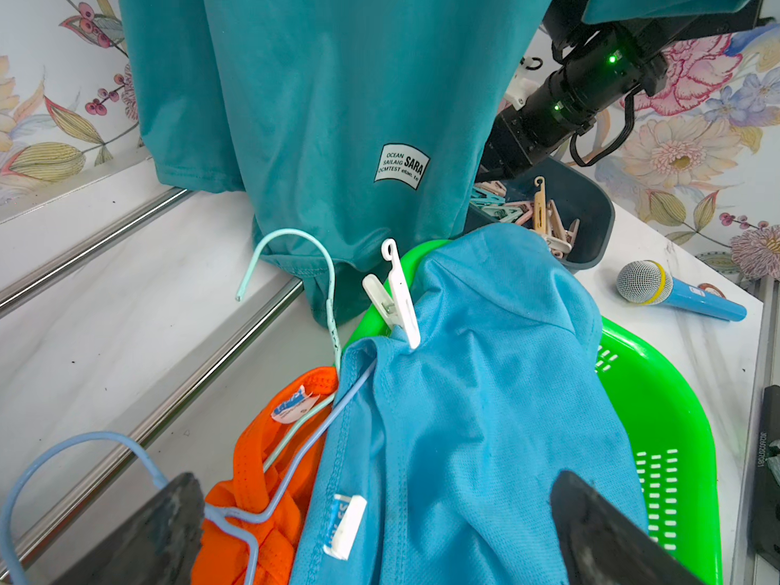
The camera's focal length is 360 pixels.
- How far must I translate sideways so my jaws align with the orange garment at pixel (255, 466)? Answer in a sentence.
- Seen from the wrist camera, the orange garment at pixel (255, 466) is offset from the fingertips by 5.9 cm to the left.
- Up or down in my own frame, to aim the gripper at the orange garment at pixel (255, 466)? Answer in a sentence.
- To aim directly at the orange garment at pixel (255, 466), the end effector must shift, in its own frame, down.
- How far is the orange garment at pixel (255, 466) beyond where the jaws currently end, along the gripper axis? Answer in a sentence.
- Projected onto the approach axis, the distance from the fingertips to the orange garment at pixel (255, 466) comes to 5.5 cm.
